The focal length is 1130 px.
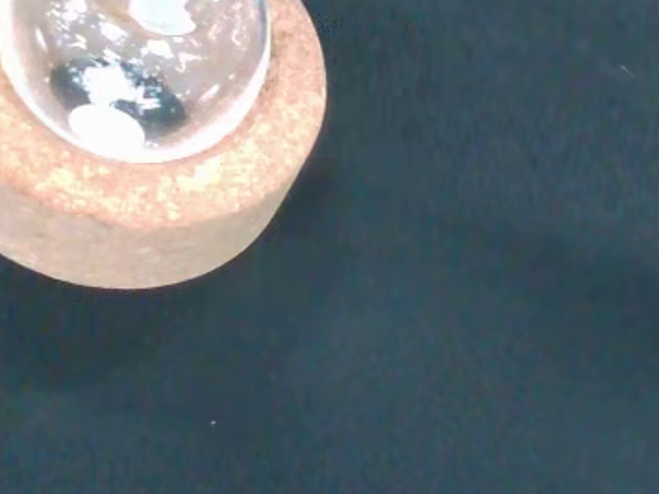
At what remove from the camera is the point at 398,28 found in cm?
28.7

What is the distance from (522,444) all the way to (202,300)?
7.7 cm

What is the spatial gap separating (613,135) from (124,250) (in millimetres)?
142

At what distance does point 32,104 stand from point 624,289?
146 millimetres

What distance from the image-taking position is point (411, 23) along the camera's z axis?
0.290 metres

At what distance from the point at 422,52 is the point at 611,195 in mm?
60

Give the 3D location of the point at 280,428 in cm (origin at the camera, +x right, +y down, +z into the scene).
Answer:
(-1.0, 3.7, 23.2)

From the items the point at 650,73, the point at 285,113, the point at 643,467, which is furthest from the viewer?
the point at 650,73

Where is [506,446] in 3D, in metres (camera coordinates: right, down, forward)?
(0.039, 0.044, 0.246)

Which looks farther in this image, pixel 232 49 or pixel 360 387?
pixel 360 387

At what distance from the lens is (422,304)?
25.5cm

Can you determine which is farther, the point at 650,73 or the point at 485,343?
the point at 650,73

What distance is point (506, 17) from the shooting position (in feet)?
0.989

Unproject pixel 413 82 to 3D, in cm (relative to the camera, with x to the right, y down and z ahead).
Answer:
(2.1, -4.1, 28.2)

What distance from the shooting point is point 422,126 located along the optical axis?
0.277 m

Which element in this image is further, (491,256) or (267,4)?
(491,256)

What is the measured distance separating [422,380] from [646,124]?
0.348ft

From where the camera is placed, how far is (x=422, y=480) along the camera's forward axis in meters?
0.236

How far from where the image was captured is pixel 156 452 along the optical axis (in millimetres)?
222

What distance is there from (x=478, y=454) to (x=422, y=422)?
14 mm

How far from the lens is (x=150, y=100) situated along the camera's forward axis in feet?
0.705

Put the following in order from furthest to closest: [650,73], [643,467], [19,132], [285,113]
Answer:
1. [650,73]
2. [643,467]
3. [285,113]
4. [19,132]

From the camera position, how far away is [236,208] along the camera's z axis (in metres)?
0.216
